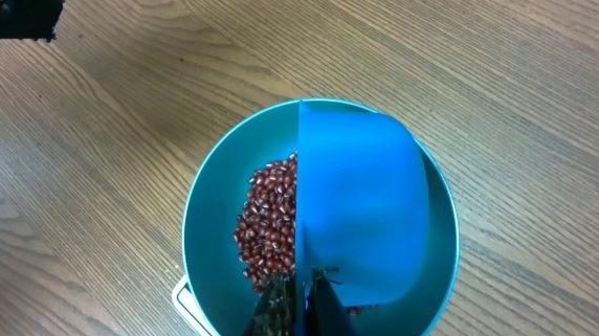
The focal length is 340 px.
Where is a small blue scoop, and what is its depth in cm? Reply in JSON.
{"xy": [363, 209], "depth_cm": 11.3}
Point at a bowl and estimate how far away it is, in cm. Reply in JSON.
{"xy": [393, 327], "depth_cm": 21.0}
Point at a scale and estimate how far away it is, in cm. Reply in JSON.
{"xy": [183, 303], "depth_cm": 29.8}
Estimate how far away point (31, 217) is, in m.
0.357
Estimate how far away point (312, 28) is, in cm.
33.8
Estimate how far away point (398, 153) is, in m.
0.122
